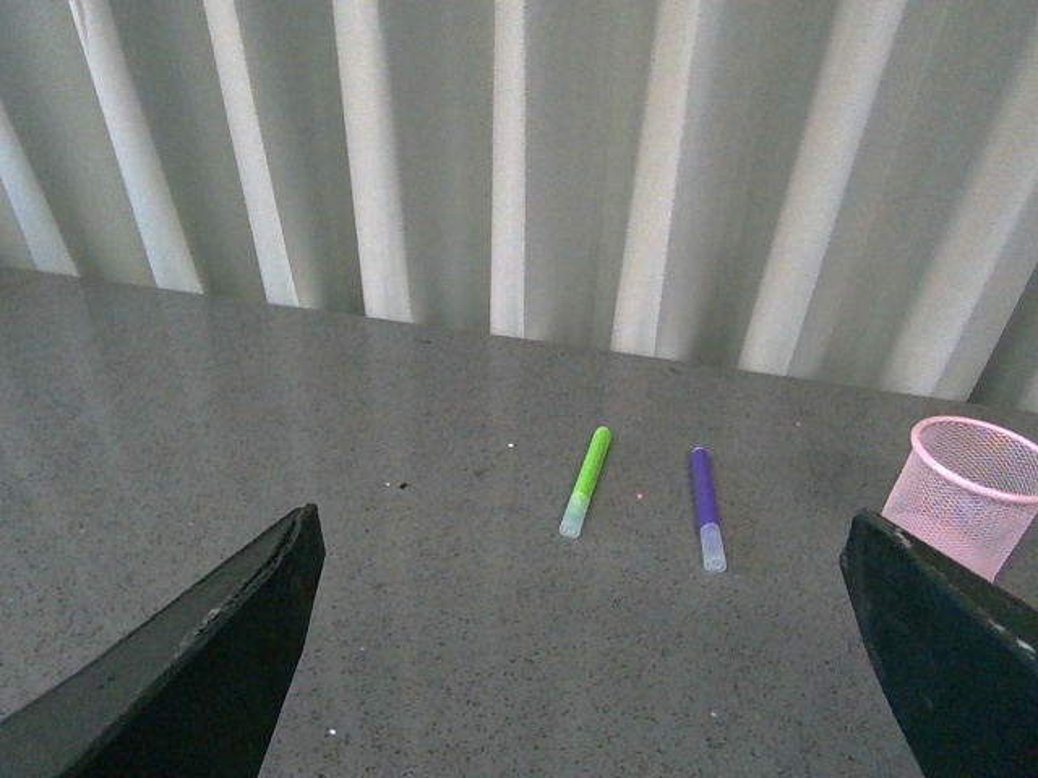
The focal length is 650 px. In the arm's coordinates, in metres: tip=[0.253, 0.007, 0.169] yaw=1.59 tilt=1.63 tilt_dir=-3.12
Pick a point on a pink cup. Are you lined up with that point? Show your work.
Pink cup: at (969, 495)
Going straight down, the gripper lands: below the picture
Error right in the picture ≈ 0.281 m
Error up in the picture ≈ 0.255 m
Picture right, in the arm's axes = (cos(yaw), sin(yaw)) = (cos(1.59), sin(1.59)) = (-0.019, 1.000)
Picture up, in the arm's axes = (-sin(yaw), cos(yaw)) = (-1.000, -0.019)
Move = error right × picture right + error up × picture up = 0.281 × (-0.019, 1.000) + 0.255 × (-1.000, -0.019) = (-0.260, 0.276) m
Target = tip + move = (0.253, 0.007) + (-0.260, 0.276) = (-0.007, 0.283) m
Length of the move = √((-0.260)² + 0.276²) = 0.379 m
Lined up (within 0.02 m)? 0.379 ≥ 0.02, so no
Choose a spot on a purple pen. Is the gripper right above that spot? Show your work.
Purple pen: at (706, 508)
Going straight down, the gripper lands: below the picture
Error right in the picture ≈ 0.142 m
Error up in the picture ≈ 0.327 m
Picture right, in the arm's axes = (cos(yaw), sin(yaw)) = (cos(1.59), sin(1.59)) = (-0.019, 1.000)
Picture up, in the arm's axes = (-sin(yaw), cos(yaw)) = (-1.000, -0.019)
Move = error right × picture right + error up × picture up = 0.142 × (-0.019, 1.000) + 0.327 × (-1.000, -0.019) = (-0.330, 0.136) m
Target = tip + move = (0.253, 0.007) + (-0.330, 0.136) = (-0.077, 0.143) m
Length of the move = √((-0.330)² + 0.136²) = 0.357 m
Lined up (within 0.02 m)? 0.357 ≥ 0.02, so no
